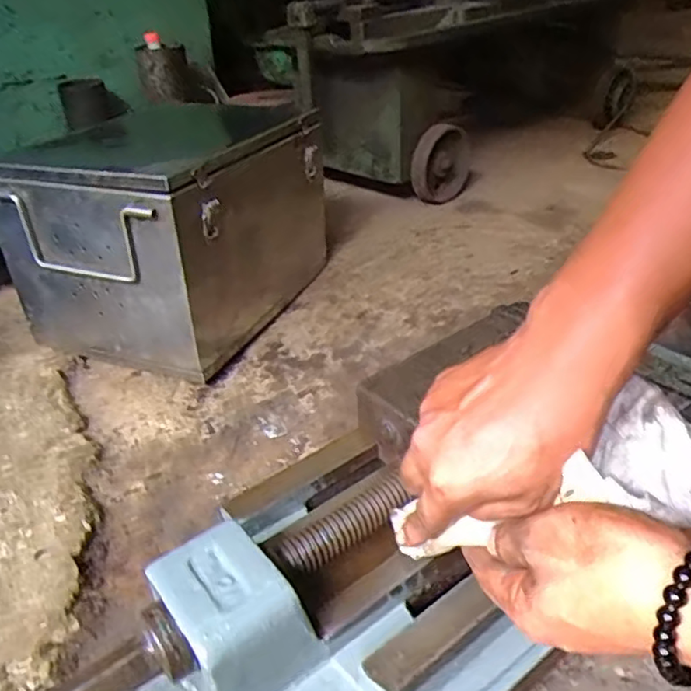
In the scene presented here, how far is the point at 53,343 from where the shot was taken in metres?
0.791

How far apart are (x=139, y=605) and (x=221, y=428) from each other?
0.207 metres

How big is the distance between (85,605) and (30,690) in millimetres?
65

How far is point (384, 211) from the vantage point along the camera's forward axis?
1152 mm

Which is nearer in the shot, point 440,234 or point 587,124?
point 440,234

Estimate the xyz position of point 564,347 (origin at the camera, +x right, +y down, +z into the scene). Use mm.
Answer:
(99, 1, 286)

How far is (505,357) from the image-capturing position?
307 mm

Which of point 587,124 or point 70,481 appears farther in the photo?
point 587,124

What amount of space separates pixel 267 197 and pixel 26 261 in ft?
0.971

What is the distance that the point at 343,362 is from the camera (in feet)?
2.398

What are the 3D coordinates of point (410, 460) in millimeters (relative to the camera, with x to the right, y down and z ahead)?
(35, 63, 339)

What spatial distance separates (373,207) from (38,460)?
2.515 feet

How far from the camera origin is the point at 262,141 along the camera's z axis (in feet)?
2.351

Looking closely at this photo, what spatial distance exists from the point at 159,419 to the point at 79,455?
0.096 metres

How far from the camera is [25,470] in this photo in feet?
1.897

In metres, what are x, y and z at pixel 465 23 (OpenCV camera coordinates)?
(0.212, -0.566, 1.112)

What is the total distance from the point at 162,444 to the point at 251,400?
10.7 centimetres

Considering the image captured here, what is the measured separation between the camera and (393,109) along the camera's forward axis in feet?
3.364

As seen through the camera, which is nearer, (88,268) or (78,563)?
(78,563)

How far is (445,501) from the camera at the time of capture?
1.017 feet

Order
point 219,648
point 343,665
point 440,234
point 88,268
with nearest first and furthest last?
point 219,648 → point 343,665 → point 88,268 → point 440,234

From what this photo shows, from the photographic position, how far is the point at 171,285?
647mm

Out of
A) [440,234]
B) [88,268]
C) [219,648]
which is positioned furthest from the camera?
[440,234]
